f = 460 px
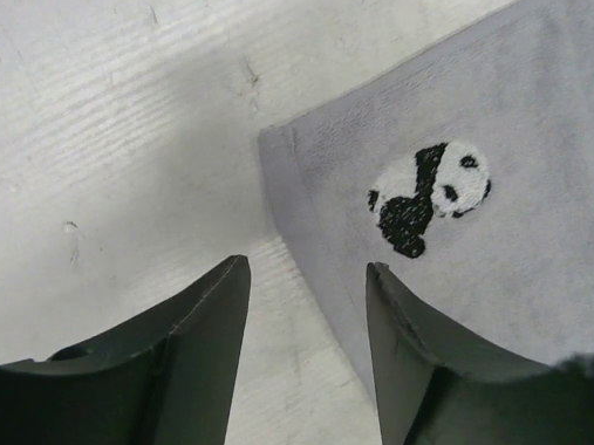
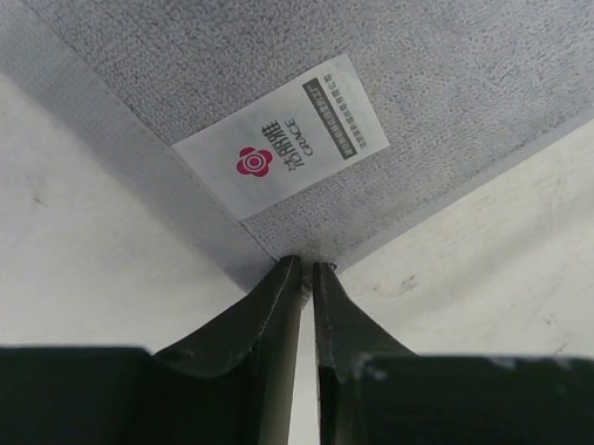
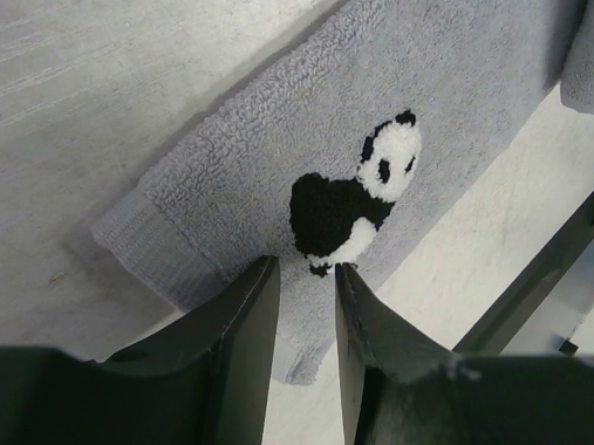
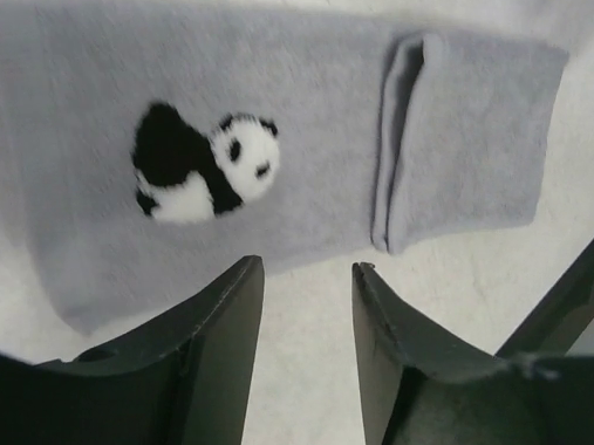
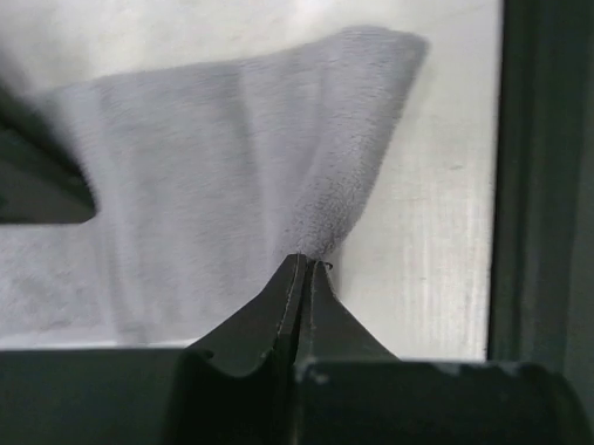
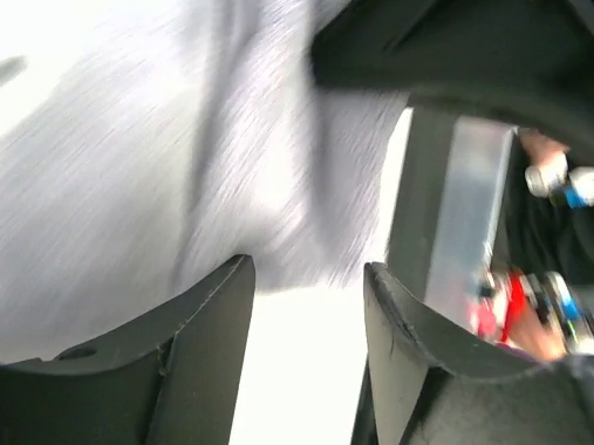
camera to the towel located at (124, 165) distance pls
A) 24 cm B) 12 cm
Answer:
B) 12 cm
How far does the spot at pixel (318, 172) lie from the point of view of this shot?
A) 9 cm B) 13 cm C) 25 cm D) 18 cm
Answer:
D) 18 cm
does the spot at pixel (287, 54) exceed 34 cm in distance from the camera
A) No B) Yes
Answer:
A) No
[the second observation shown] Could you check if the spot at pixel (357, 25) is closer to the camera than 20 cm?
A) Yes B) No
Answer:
A) Yes
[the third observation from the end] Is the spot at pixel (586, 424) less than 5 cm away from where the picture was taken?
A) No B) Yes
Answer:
B) Yes
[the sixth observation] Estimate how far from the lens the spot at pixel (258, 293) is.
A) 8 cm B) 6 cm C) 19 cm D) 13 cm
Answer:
C) 19 cm
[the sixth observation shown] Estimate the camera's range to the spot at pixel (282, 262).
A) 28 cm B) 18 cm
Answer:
B) 18 cm
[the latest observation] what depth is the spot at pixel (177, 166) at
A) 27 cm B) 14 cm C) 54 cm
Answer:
B) 14 cm
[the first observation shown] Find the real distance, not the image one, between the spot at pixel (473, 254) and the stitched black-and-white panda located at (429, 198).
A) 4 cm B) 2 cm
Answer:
A) 4 cm
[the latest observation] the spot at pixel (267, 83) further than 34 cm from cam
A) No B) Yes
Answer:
A) No
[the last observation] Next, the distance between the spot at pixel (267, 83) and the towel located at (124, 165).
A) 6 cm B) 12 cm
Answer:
A) 6 cm
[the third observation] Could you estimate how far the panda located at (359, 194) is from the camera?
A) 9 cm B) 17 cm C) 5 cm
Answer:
B) 17 cm
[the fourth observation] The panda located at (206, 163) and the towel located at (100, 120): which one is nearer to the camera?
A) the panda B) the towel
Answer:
B) the towel
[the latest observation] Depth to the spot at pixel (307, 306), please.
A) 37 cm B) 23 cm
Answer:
B) 23 cm
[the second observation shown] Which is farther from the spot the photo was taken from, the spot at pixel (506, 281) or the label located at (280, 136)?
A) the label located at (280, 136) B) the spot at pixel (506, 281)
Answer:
B) the spot at pixel (506, 281)
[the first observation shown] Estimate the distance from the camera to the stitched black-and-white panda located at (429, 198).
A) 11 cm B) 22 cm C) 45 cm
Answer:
B) 22 cm
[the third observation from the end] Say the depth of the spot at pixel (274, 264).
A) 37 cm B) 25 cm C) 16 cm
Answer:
B) 25 cm
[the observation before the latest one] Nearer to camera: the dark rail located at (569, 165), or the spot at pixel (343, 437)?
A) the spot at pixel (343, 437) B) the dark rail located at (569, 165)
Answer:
A) the spot at pixel (343, 437)
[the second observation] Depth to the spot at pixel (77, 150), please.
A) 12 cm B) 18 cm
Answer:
A) 12 cm
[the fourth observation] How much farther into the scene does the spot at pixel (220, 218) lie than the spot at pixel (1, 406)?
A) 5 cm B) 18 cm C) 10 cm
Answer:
B) 18 cm
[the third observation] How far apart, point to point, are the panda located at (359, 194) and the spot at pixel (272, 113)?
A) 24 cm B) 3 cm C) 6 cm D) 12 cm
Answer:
C) 6 cm
